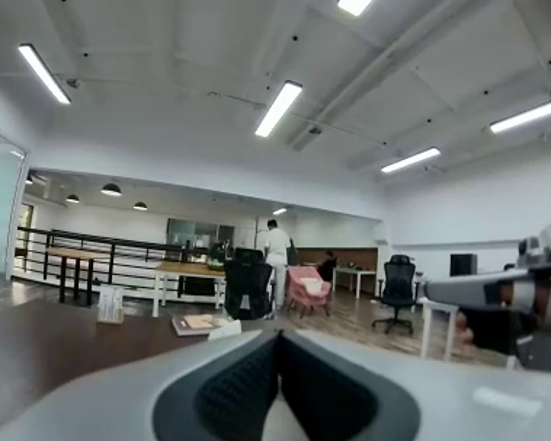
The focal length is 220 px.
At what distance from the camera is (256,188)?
4077mm

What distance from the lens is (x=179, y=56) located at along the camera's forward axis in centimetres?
247.3

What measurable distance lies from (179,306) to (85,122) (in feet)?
12.195

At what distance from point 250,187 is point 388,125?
2705 millimetres

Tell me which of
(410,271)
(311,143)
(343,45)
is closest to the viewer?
(343,45)

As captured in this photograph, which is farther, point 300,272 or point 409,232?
point 409,232

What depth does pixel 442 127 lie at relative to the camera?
3033 mm

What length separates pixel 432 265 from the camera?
4.086m

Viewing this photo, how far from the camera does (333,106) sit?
3.241 metres

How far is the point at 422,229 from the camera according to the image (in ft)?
14.254

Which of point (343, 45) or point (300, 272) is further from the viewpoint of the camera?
point (300, 272)

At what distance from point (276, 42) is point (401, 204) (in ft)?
14.459

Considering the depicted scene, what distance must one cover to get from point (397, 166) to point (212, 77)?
3.453 meters

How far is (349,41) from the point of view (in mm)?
2102

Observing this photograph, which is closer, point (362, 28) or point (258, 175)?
point (362, 28)

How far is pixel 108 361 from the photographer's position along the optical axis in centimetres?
42.7

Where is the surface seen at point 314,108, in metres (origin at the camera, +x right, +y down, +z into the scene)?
(0.650, -1.849, 3.356)

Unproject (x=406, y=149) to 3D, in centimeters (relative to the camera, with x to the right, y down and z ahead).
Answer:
(260.9, -142.2, 389.6)

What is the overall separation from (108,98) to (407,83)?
4909mm

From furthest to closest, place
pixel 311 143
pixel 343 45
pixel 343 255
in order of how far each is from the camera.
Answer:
pixel 343 255 > pixel 311 143 > pixel 343 45

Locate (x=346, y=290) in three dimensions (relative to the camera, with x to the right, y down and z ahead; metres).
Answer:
(2.011, 1.971, 5.874)

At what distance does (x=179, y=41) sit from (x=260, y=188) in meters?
2.718

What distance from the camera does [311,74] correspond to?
8.849 feet
